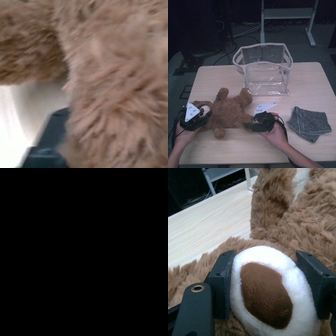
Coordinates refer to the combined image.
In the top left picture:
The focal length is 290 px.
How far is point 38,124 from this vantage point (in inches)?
8.13

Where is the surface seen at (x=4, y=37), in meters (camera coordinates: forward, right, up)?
(0.171, -0.044, 0.026)

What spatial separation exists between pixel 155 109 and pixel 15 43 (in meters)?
0.122

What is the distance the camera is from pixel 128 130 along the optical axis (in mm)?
72

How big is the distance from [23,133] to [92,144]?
0.454ft

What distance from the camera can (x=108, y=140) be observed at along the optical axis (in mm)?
73

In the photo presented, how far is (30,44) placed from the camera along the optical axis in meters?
0.178

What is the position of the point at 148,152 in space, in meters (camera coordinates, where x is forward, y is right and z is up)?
(0.070, 0.016, -0.017)

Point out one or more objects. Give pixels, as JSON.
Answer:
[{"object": "furry limb", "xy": [149, 101]}]

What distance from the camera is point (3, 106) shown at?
0.227 metres

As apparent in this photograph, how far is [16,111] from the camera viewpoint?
0.221 m

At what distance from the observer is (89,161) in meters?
0.074

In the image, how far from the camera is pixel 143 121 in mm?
71

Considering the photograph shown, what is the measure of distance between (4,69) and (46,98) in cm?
5.0
